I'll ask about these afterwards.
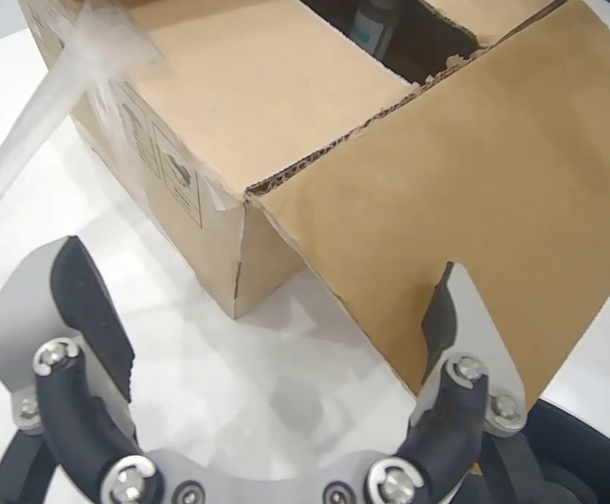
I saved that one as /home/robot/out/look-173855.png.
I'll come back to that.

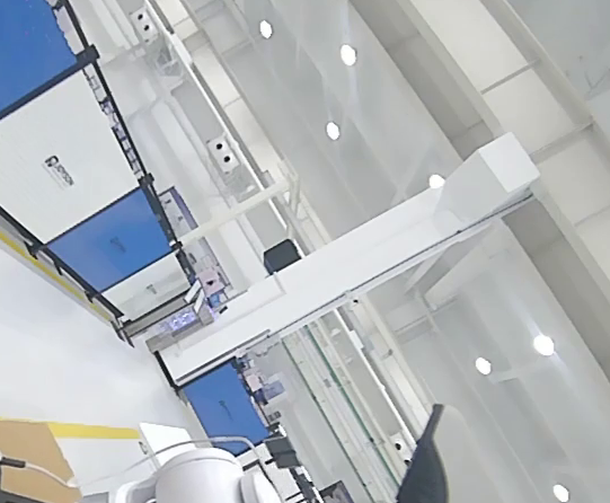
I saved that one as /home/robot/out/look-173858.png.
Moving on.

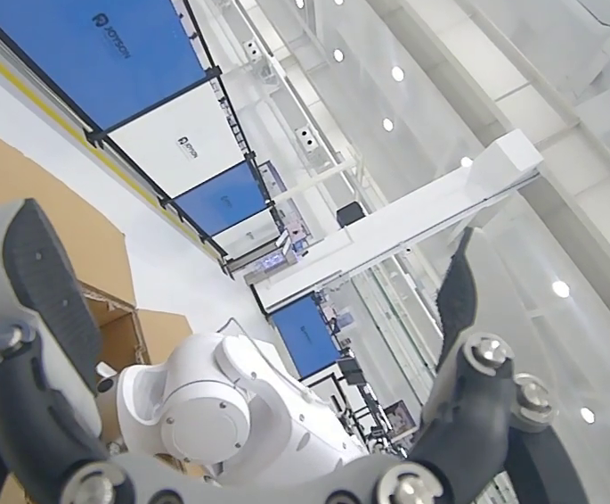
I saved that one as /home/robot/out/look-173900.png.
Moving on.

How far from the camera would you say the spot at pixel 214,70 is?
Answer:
303.2 cm
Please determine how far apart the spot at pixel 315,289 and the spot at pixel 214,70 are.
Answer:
419.8 cm
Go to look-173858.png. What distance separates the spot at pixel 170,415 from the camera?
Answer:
541.5 cm
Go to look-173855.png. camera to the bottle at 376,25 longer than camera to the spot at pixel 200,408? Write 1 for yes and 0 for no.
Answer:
1
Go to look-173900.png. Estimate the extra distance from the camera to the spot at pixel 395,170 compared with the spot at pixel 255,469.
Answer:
746.5 cm
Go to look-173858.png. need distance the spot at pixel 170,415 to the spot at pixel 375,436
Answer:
331.1 cm
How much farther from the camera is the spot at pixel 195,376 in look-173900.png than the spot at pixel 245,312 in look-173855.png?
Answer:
10.1 cm
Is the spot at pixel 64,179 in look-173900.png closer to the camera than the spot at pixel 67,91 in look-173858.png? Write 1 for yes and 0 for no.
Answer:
1
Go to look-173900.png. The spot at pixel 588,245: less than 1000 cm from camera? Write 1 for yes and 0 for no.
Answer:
1
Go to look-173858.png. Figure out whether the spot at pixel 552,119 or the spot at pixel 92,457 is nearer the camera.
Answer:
the spot at pixel 92,457
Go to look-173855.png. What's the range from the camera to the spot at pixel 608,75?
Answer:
22.9 cm
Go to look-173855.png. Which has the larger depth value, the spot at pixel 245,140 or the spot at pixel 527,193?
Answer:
the spot at pixel 527,193
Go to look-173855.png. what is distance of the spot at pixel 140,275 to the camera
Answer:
26.6 cm
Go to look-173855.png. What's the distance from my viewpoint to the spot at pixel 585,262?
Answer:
16.5 cm
